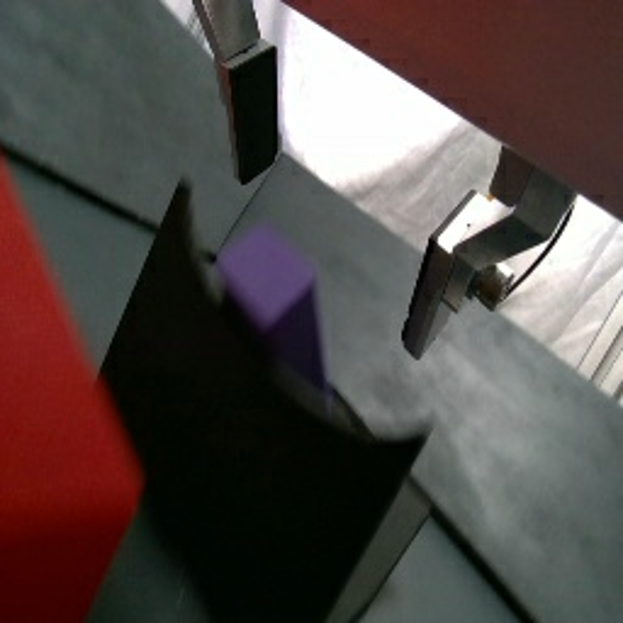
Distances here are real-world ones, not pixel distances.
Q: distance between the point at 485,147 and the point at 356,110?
around 210 mm
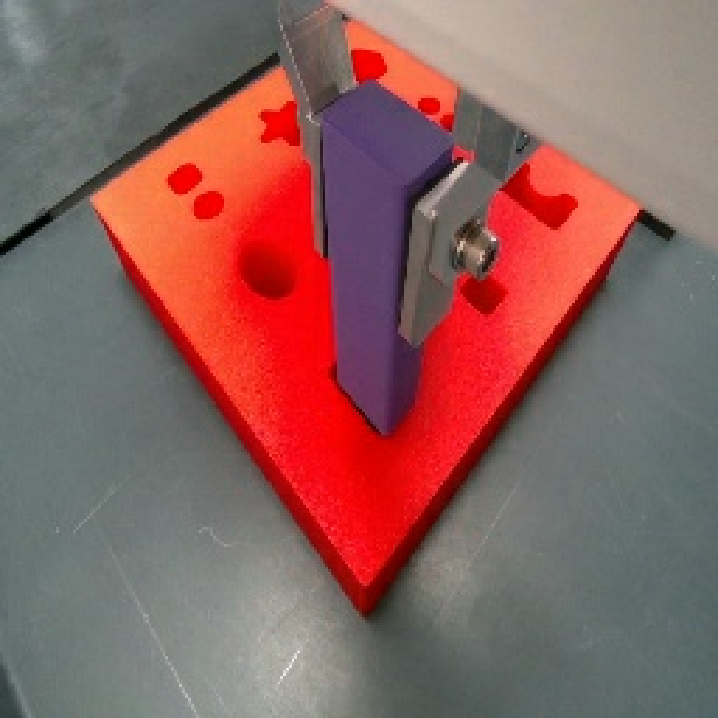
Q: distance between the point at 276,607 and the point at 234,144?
around 204 mm
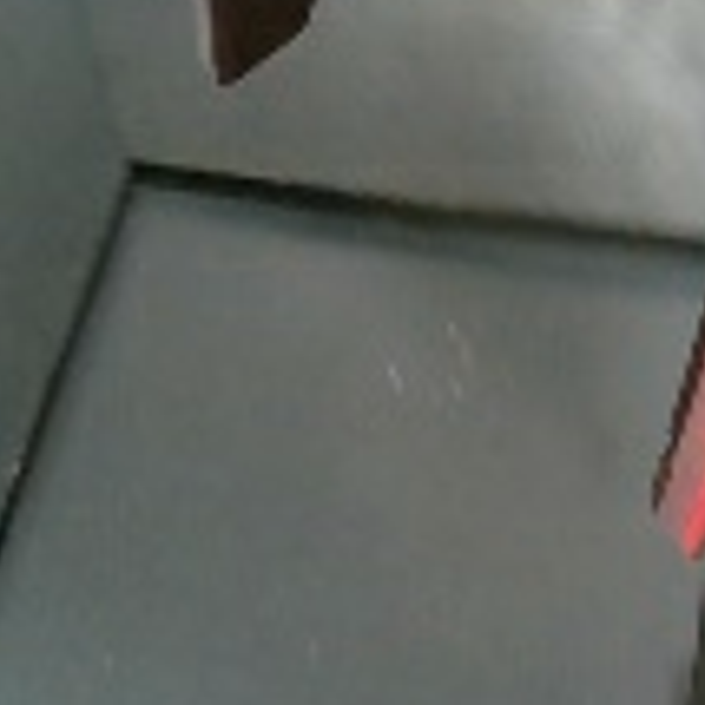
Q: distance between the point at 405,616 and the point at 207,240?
around 136 mm
